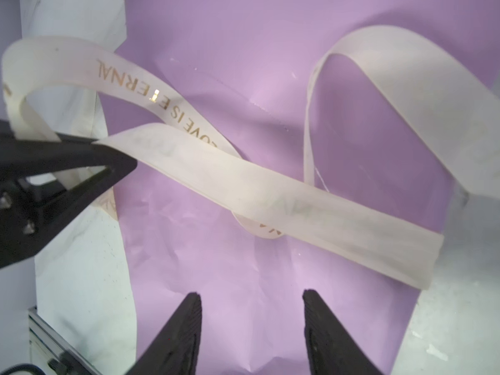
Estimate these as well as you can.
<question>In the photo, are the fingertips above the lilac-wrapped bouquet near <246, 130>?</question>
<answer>no</answer>
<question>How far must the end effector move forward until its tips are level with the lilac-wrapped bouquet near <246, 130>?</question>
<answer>roughly 7.5cm</answer>
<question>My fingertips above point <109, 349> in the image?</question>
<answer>yes</answer>
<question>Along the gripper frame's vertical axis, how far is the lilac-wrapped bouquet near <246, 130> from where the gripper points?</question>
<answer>5.4cm up</answer>
